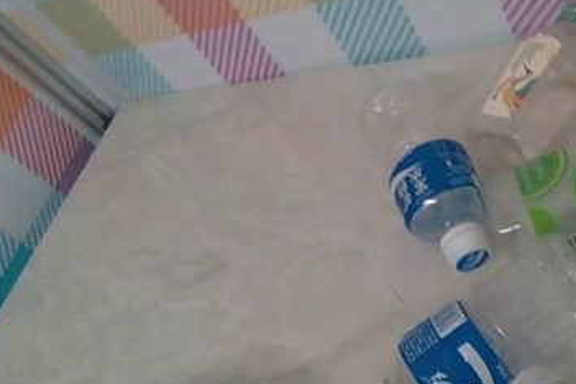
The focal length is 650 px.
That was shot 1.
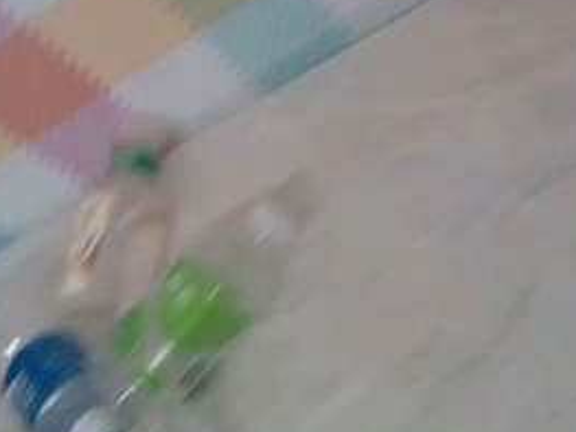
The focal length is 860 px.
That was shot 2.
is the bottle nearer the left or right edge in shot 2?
left
